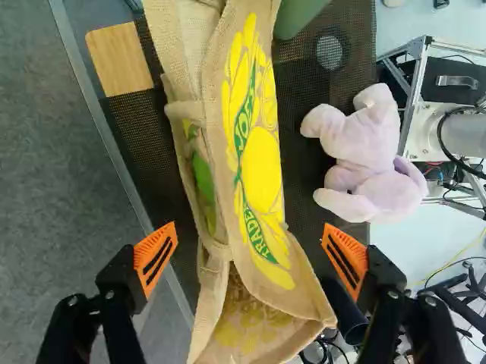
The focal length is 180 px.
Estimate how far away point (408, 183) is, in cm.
35.0
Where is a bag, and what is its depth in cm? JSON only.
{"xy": [248, 327], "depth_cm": 27.3}
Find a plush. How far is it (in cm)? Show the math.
Position in the image: (373, 186)
Opposite edges: (340, 111), (381, 221)
Apparent size = √((381 − 340)² + (221 − 111)²) = 117 px
True size ≈ 24.2 cm
Distance from the camera = focal length × true size ÷ apparent size = 180 × 24.2 ÷ 117 = 37.2 cm
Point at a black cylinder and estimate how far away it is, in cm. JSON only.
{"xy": [351, 321], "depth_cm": 48.2}
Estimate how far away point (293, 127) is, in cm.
45.5
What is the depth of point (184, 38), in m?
0.15
